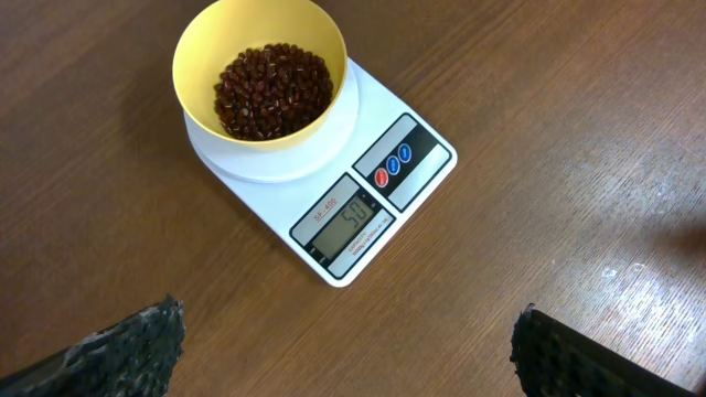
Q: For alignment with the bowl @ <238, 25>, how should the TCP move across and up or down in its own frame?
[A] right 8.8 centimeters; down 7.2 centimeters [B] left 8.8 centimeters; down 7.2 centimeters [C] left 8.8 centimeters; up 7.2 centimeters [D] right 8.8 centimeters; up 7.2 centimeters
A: [C]
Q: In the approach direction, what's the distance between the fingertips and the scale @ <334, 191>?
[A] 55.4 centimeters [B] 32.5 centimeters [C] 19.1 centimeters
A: [C]
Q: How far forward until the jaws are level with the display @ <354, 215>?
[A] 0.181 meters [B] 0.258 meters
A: [A]
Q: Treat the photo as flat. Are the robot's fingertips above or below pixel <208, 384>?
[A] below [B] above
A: [B]
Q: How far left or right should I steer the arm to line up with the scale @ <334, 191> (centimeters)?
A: left 1.5 centimeters
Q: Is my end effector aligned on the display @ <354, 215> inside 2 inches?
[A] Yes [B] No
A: [B]
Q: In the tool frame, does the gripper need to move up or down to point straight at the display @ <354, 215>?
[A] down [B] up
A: [A]
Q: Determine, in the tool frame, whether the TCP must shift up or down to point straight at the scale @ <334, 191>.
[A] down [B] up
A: [A]
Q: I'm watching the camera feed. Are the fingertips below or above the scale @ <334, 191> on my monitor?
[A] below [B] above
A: [A]
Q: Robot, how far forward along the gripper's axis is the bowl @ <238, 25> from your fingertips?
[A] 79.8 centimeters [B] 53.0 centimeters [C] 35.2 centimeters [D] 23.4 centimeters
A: [D]
